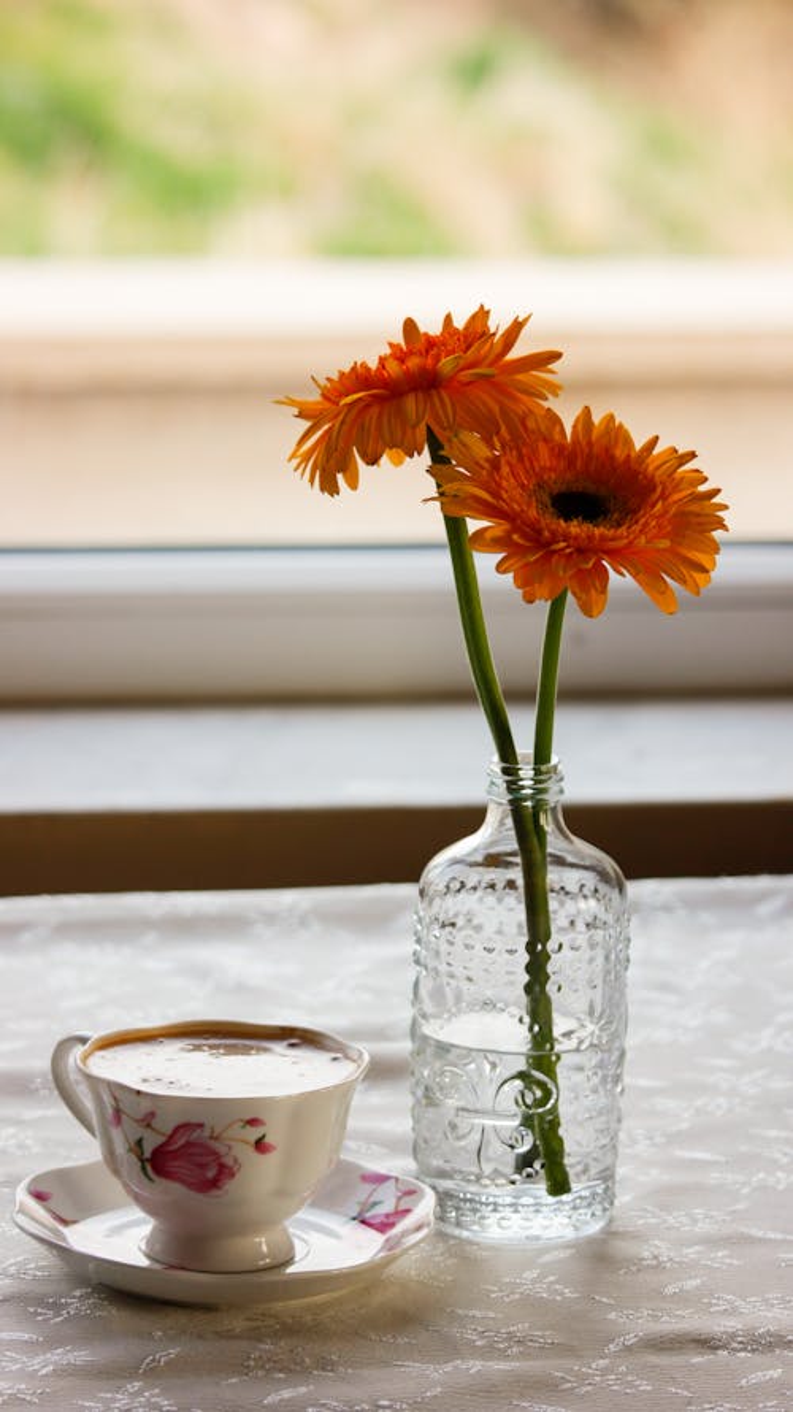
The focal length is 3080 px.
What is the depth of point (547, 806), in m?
0.94
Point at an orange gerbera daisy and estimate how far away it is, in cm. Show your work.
Position in the image: (586, 510)
Opposite edges: (433, 475), (716, 541)
Span in pixels = √((716 - 433)² + (541 - 475)²) = 291 px
Physical span ≈ 8.4 cm
Distance = focal length × physical span / span in pixels = 3080 × 8.4 / 291 = 88.9 cm
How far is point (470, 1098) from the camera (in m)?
0.96
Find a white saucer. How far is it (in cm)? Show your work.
Position in the image: (319, 1233)
Opposite edges: (18, 1223), (421, 1236)
Span in pixels = √((421 - 18)² + (1236 - 1223)²) = 403 px
Physical span ≈ 12.0 cm
Distance = focal length × physical span / span in pixels = 3080 × 12.0 / 403 = 91.7 cm
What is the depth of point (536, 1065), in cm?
94.6
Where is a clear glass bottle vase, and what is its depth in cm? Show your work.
Position in the image: (521, 1019)
Opposite edges: (521, 1243), (525, 757)
Span in pixels = √((525 - 521)² + (1243 - 757)²) = 486 px
Physical span ≈ 15.0 cm
Distance = focal length × physical span / span in pixels = 3080 × 15.0 / 486 = 95.1 cm
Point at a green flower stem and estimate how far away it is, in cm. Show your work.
Position in the image: (522, 821)
Opposite edges: (433, 433), (560, 1195)
Span in pixels = √((560 - 433)² + (1195 - 433)²) = 773 px
Physical span ≈ 23.5 cm
Distance = focal length × physical span / span in pixels = 3080 × 23.5 / 773 = 93.6 cm
